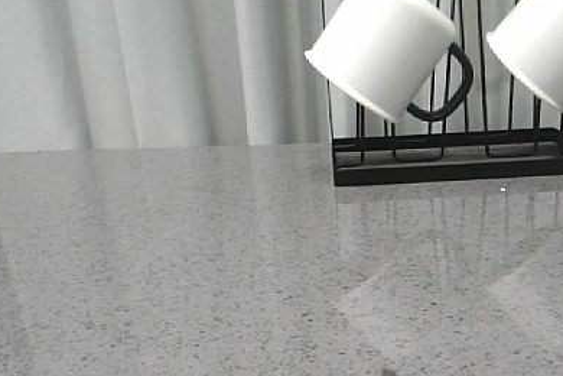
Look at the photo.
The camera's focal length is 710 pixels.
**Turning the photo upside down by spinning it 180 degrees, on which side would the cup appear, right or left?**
Left.

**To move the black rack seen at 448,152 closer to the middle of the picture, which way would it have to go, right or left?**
Left.

